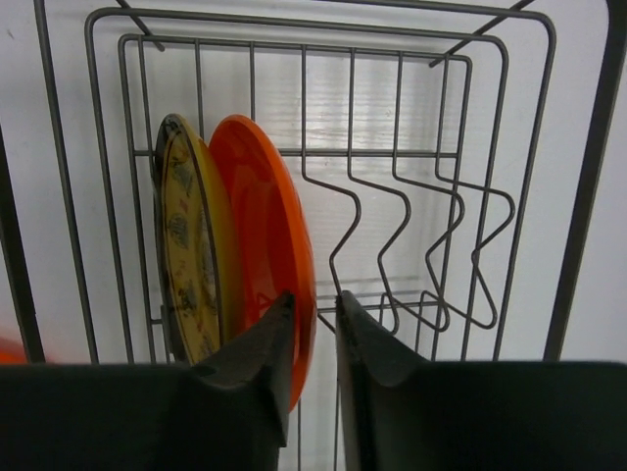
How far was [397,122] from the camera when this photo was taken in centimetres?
26.2

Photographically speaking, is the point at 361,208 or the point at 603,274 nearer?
the point at 361,208

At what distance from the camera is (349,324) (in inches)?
4.34

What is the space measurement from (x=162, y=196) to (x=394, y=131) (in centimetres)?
15.9

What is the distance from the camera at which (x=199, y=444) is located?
4.9 centimetres

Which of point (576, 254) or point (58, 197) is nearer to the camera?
point (576, 254)

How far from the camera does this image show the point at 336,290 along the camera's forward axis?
0.292 meters

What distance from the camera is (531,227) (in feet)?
1.011

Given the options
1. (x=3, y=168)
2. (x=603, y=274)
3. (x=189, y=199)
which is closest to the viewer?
(x=3, y=168)

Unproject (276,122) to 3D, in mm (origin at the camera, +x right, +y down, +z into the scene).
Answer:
(-27, -76, 251)

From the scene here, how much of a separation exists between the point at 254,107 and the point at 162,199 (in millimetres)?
82

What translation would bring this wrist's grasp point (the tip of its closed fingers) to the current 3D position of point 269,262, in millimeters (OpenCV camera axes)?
(-20, -12, 28)

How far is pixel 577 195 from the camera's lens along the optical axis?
18.5cm

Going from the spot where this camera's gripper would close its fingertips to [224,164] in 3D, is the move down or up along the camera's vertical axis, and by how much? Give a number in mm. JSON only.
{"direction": "up", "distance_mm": 60}

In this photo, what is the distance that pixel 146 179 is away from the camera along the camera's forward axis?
0.246 metres

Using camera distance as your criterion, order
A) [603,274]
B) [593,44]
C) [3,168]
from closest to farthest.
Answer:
[3,168] → [593,44] → [603,274]

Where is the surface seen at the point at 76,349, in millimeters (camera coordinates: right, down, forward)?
(-169, 78, 268)

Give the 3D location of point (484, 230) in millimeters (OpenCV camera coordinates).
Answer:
(129, -6, 299)

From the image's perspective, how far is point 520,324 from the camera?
0.333 meters

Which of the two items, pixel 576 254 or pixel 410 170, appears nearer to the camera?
pixel 576 254

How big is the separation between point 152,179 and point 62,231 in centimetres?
6.9

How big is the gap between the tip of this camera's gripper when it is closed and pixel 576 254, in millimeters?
136

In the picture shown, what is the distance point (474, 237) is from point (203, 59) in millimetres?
231

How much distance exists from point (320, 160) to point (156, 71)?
0.378 feet

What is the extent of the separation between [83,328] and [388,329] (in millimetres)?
224

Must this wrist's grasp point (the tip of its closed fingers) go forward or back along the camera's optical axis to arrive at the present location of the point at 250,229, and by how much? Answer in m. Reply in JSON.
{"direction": "forward", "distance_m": 0.039}

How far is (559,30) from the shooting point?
26.9 cm
